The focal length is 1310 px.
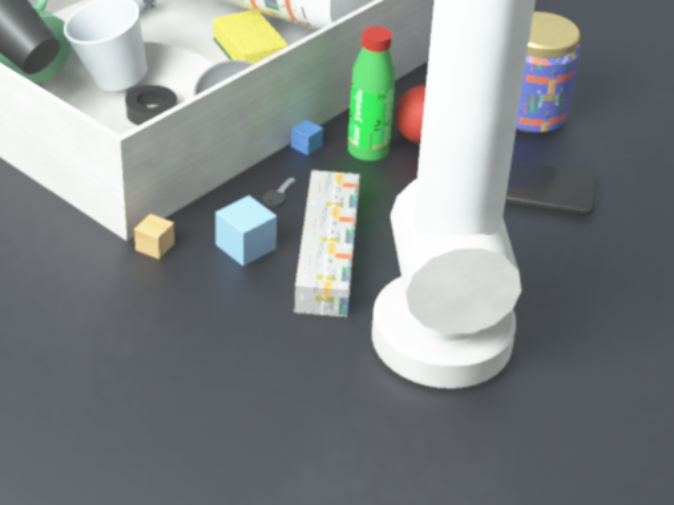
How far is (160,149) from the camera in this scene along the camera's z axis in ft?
4.140

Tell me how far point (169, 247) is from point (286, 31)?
43.5cm

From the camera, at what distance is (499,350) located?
1.146m

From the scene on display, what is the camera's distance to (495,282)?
1.088 m

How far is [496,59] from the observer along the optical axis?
0.967 m

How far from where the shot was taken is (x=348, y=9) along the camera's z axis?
4.818 feet

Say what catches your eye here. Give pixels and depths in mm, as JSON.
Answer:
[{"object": "block", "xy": [154, 235], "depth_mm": 1252}, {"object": "jar", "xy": [548, 73], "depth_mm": 1411}, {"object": "cube", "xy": [306, 137], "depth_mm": 1399}]

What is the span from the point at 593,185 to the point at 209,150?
0.404 metres

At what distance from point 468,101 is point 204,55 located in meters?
0.632

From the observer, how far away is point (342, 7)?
1.459 meters

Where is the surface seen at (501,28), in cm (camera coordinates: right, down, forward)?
(11.9, -16.2, 95.1)

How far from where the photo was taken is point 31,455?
1.069 metres

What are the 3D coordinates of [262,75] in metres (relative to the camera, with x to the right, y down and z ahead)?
(-0.076, -0.181, 1.334)

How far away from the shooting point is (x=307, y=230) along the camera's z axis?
4.126 ft
